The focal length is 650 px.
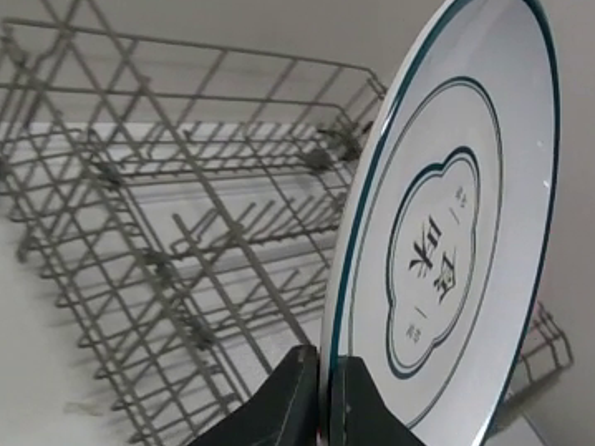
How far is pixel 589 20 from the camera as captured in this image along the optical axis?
0.825 meters

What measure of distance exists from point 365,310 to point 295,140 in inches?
29.44

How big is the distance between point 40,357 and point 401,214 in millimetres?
451

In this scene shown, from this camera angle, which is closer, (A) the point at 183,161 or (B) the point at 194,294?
(B) the point at 194,294

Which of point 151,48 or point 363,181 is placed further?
point 151,48

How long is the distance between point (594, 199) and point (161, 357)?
592 mm

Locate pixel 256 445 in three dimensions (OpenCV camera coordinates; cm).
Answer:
(-0.6, 3.1, 8.8)

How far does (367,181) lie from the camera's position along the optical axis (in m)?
0.141

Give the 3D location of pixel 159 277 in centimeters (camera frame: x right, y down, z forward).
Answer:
(-12.7, 5.2, 61.7)

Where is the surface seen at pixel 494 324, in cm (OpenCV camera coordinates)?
(6.4, 3.3, 20.5)

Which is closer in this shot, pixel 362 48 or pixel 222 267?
pixel 222 267

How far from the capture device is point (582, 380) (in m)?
0.862

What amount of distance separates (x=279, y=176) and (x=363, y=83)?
7.91 inches

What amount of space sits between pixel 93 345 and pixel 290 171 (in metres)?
0.387

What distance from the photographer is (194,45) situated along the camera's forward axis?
680 millimetres

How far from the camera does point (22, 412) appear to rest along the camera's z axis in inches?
19.41

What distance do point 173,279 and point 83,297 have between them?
99 millimetres

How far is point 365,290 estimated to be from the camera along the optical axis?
154 millimetres

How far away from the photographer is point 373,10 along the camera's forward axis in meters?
0.841

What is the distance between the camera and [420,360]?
0.599ft

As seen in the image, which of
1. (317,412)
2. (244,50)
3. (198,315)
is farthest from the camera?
(244,50)

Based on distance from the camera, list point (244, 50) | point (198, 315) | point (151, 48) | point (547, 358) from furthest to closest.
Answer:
point (547, 358)
point (244, 50)
point (151, 48)
point (198, 315)

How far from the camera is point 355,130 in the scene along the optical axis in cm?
92.4
